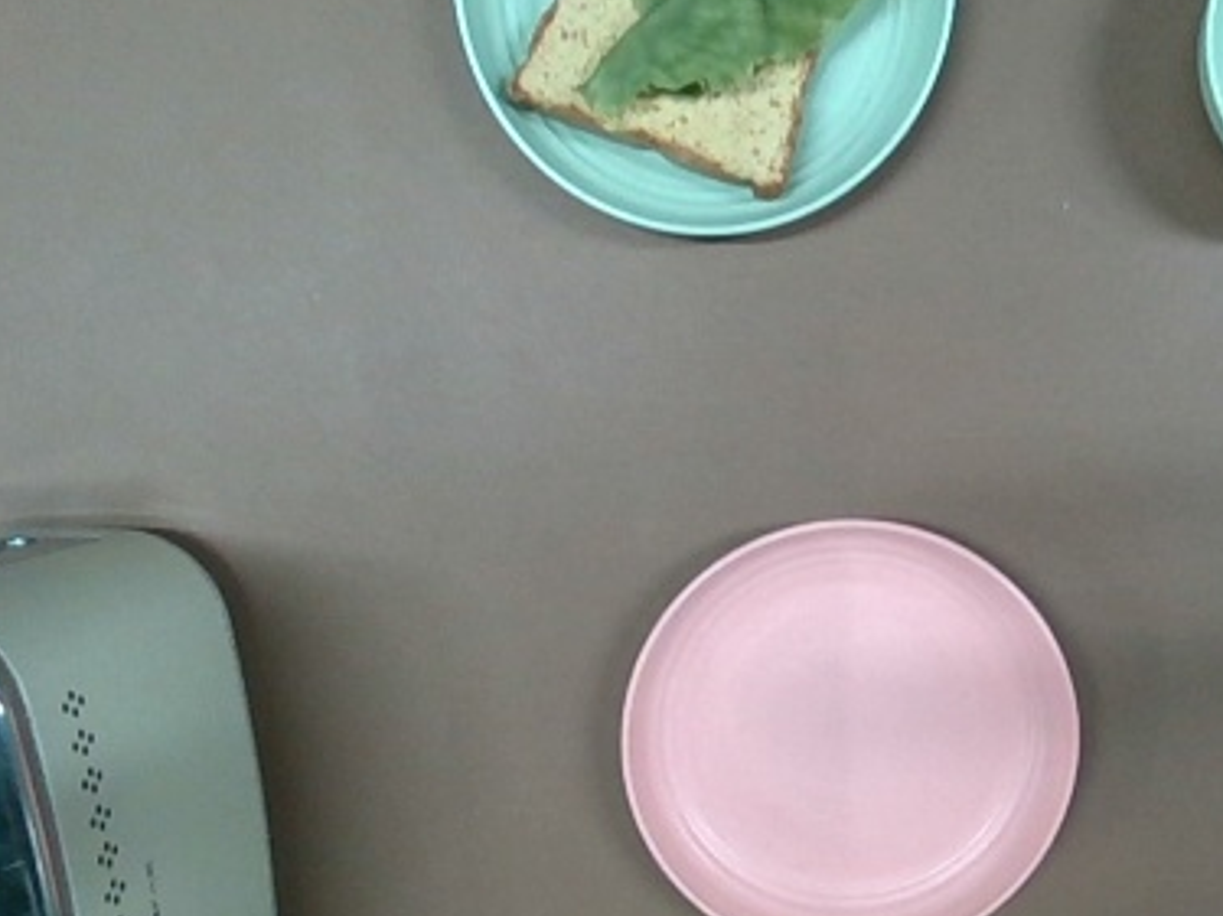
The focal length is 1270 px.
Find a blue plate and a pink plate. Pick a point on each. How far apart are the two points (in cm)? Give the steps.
Blue plate: at (875, 83), depth ≈ 52.1 cm
Pink plate: at (852, 728), depth ≈ 57.2 cm
Offset across the image ≈ 27.3 cm
Depth offset = 57.2 - 52.1 = 5.1 cm
Total distance = √(offset across the image² + depth offset²) = √(27.3² + 5.1²) = 27.8 cm
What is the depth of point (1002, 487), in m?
0.56
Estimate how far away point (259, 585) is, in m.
0.56
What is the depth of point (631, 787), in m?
0.55
